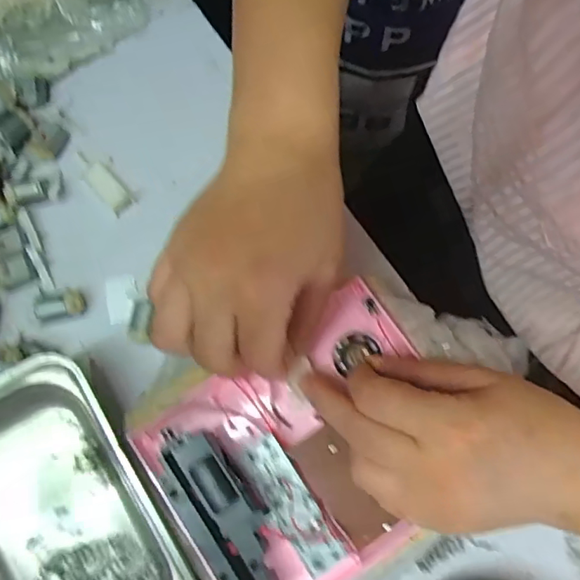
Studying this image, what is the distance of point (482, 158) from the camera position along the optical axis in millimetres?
292

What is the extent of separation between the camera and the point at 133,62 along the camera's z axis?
39.1 centimetres

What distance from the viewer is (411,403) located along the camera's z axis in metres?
0.244

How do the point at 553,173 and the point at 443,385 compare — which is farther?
the point at 443,385

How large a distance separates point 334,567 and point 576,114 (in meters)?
0.251

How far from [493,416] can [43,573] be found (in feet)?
0.877

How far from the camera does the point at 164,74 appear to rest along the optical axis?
0.391m

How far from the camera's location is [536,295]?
0.336m

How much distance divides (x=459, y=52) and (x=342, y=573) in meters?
0.312

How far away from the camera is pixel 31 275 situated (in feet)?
1.145

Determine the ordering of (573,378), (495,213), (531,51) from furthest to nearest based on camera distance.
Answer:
(573,378)
(495,213)
(531,51)

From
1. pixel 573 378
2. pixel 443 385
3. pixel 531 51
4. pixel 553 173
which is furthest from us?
pixel 573 378

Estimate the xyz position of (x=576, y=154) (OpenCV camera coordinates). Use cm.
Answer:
(12.6, -5.9, 23.0)

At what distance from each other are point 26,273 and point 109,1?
0.212 m

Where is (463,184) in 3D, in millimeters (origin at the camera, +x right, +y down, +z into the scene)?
(119, -72, 357)

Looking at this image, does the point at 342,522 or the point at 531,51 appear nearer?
the point at 531,51

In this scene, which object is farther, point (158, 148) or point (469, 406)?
point (158, 148)

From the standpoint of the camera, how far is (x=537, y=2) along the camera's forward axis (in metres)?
0.204

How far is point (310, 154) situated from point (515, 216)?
123 millimetres

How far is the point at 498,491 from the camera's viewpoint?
0.237 meters

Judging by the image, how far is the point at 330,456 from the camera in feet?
0.981

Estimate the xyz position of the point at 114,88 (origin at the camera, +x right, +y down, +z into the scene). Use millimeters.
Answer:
(-130, -150, 388)

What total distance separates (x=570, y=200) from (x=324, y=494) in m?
0.199
